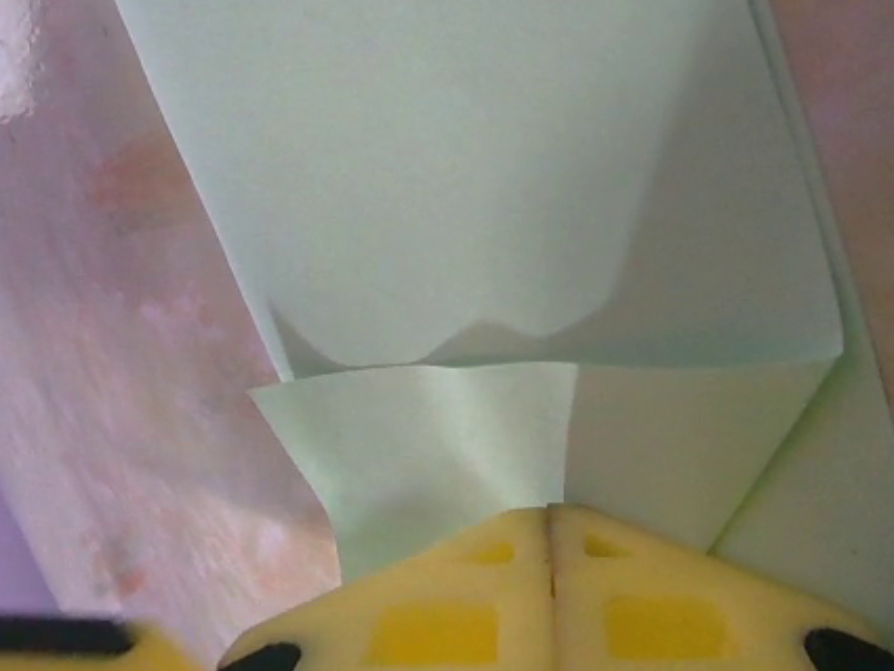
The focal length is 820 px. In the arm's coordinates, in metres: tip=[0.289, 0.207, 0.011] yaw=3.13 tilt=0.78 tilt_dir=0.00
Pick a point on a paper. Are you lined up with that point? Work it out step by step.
Paper: at (425, 34)
Going straight down, the gripper lands at: (564, 534)
Offset right in the picture ≈ -0.017 m
Offset up in the picture ≈ 0.056 m
Picture right, in the arm's axes = (cos(yaw), sin(yaw)) = (cos(3.13), sin(3.13)) = (-1.000, 0.012)
Picture up, in the arm's axes = (-sin(yaw), cos(yaw)) = (-0.012, -1.000)
Move = offset right × picture right + offset up × picture up = -0.017 × (-1.000, 0.012) + 0.056 × (-0.012, -1.000) = (0.016, -0.056) m
Target = tip + move = (0.289, 0.207) + (0.016, -0.056) = (0.305, 0.151) m
Length of the move = √(0.016² + (-0.056)²) = 0.058 m
Lined up (within 0.02 m)? 0.058 ≥ 0.02, so no
